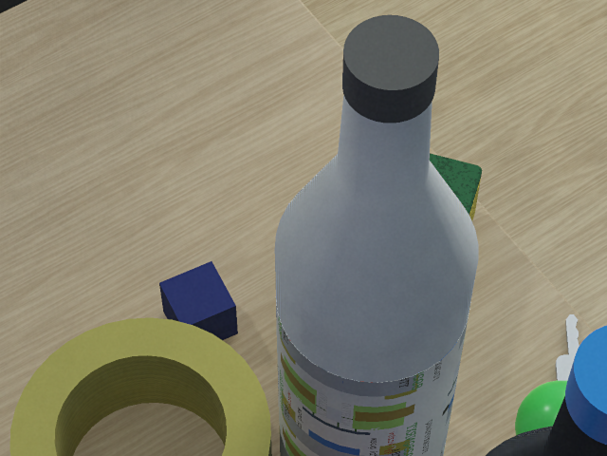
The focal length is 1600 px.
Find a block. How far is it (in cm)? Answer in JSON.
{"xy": [200, 301], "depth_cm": 76.6}
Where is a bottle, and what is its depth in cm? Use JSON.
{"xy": [375, 267], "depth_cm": 55.9}
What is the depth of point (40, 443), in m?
0.704
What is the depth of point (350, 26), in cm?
191.5
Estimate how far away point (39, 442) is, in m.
0.704
